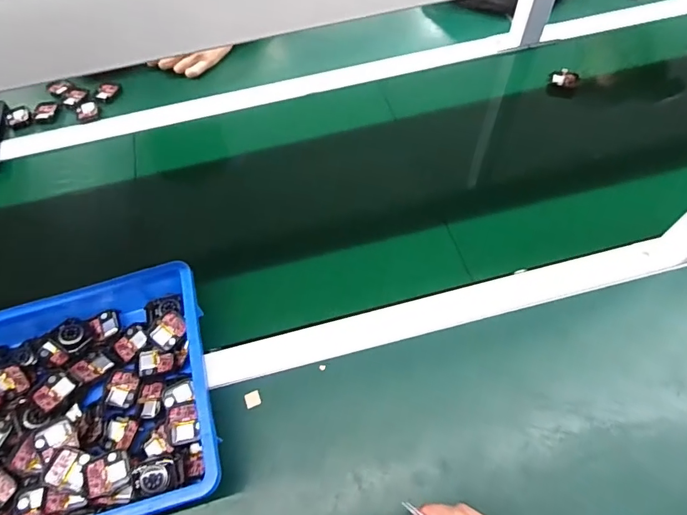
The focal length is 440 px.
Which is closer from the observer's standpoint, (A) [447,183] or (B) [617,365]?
(B) [617,365]

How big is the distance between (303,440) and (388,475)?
0.310 ft

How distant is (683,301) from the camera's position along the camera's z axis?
1.711ft

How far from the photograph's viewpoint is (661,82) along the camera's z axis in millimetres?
1103

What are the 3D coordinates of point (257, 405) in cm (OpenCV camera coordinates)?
(-9.5, 16.2, 48.3)

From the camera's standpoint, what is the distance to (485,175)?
1.00 metres

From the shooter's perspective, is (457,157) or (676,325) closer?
(676,325)

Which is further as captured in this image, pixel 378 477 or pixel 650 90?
pixel 650 90

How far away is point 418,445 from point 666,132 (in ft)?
3.73

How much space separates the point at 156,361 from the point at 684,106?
130.1cm

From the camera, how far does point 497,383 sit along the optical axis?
48.3 centimetres

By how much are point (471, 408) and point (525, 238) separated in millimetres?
271

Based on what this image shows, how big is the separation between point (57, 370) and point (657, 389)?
653 millimetres

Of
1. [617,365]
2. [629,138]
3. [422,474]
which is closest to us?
[422,474]

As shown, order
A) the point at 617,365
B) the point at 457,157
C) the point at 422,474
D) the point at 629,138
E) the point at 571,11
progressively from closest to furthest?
1. the point at 422,474
2. the point at 617,365
3. the point at 571,11
4. the point at 457,157
5. the point at 629,138

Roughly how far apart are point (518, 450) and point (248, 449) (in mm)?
280

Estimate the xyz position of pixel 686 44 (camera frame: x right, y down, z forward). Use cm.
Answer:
(59.1, -36.6, 75.9)

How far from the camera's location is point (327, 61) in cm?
93.1

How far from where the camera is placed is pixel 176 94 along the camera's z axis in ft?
2.60

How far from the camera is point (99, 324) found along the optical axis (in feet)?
1.68

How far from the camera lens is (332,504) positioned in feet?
1.44

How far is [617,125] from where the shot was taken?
118.9 cm

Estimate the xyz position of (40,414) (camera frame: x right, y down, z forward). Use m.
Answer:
(-0.314, 0.162, 0.456)
